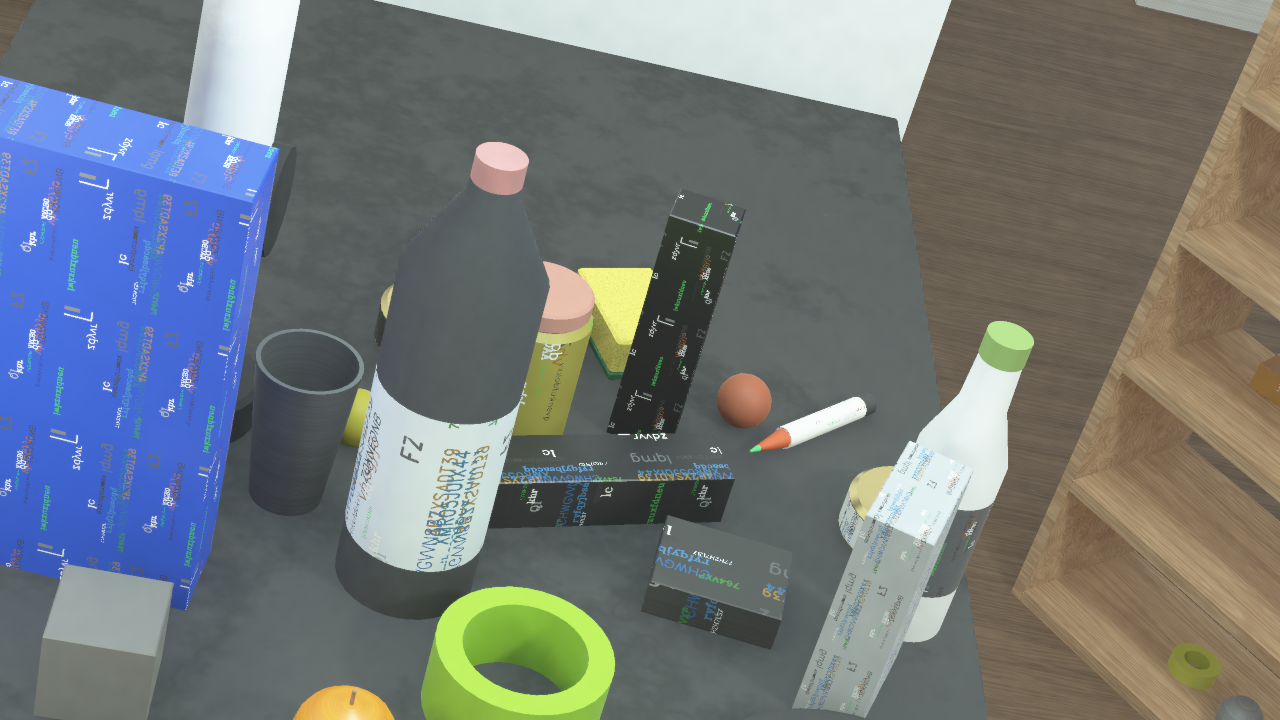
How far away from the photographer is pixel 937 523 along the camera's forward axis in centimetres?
131.8

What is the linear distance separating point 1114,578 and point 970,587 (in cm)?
19.6

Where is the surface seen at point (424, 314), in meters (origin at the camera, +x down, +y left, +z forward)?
(-0.026, 0.121, 1.260)

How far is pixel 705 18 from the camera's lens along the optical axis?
2.038 m

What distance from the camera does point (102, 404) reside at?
1.261 m

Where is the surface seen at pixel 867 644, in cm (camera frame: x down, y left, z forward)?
(17.2, -13.8, 135.3)

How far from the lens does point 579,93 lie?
198.4 cm

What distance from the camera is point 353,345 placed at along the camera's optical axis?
5.247 feet

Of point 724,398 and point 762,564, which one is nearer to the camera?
point 762,564

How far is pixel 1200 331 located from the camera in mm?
2583

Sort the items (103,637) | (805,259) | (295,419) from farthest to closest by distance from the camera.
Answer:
1. (805,259)
2. (295,419)
3. (103,637)

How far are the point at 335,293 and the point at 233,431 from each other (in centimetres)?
20.7

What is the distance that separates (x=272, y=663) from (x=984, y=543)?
161.4 centimetres

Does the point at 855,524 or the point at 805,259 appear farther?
the point at 805,259

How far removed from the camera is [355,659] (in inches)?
52.86

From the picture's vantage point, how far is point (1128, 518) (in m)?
2.580

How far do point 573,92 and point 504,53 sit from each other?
3.11 inches
